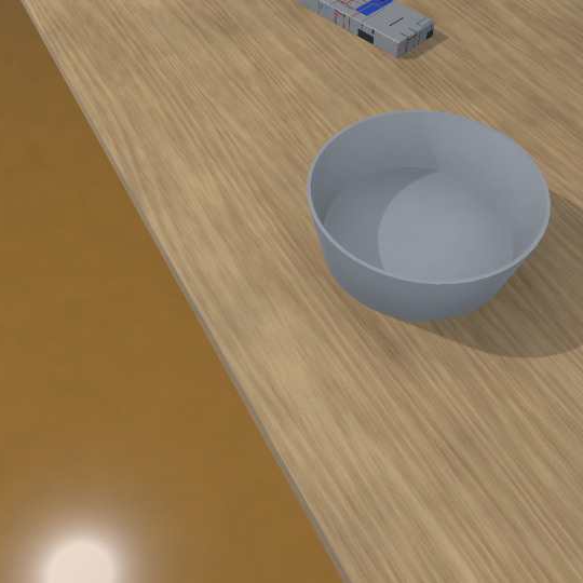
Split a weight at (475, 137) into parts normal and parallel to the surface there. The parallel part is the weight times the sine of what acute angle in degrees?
80
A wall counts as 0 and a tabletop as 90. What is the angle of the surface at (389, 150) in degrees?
11
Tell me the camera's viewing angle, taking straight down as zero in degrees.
35
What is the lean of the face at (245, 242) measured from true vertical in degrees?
90
